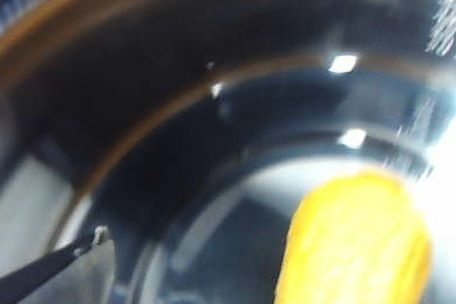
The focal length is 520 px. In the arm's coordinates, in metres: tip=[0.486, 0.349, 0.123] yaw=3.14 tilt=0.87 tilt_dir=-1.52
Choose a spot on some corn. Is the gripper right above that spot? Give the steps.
Corn: pixel (346, 284)
Where the gripper would land: (297, 243)
Error right in the image ≈ 0.012 m
Error up in the image ≈ -0.011 m
Image right, in the arm's axes = (cos(yaw), sin(yaw)) = (cos(3.14), sin(3.14)) = (-1.000, 0.002)
Image up, in the arm's axes = (-sin(yaw), cos(yaw)) = (-0.002, -1.000)
Move = error right × image right + error up × image up = 0.012 × (-1.000, 0.002) + (-0.011) × (-0.002, -1.000) = (-0.012, 0.011) m
Target = tip + move = (0.486, 0.349) + (-0.012, 0.011) = (0.474, 0.360) m
Distance to move = √((-0.012)² + 0.011²) = 0.016 m
Lined up (within 0.02 m)? 0.016 < 0.02, so yes
